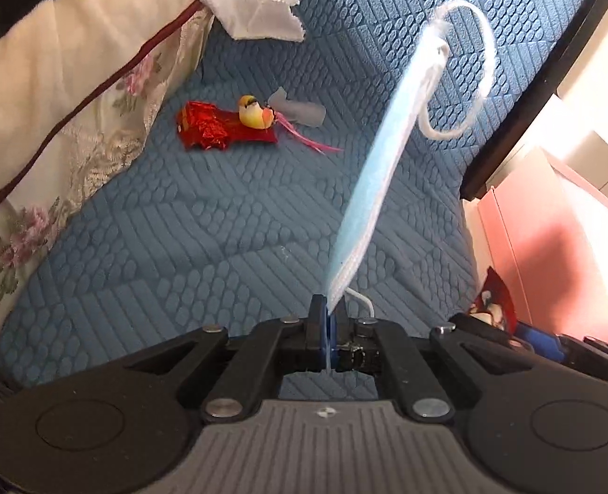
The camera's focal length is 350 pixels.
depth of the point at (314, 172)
33.9 centimeters.
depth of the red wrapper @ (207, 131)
29.8 centimeters.
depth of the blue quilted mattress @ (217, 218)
26.6 centimeters.
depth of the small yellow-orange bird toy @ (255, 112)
30.4 centimeters.
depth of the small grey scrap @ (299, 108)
36.5 centimeters.
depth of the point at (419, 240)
33.8 centimeters.
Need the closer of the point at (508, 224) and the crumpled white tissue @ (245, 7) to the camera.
The crumpled white tissue @ (245, 7).
